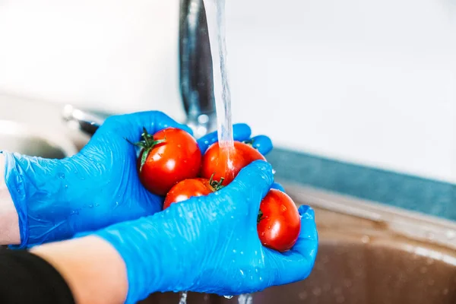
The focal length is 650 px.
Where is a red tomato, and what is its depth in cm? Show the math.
Location: (167, 159)
Edge pixels: (143, 184), (192, 136)
Size in pixels = √((192 - 143)² + (184 - 136)²) = 69 px
Physical size ≈ 6.0 cm
Depth = focal length × physical size / size in pixels = 650 × 6.0 / 69 = 56.5 cm
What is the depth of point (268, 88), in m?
0.787
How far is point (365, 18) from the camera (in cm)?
67.4
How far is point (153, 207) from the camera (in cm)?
62.0
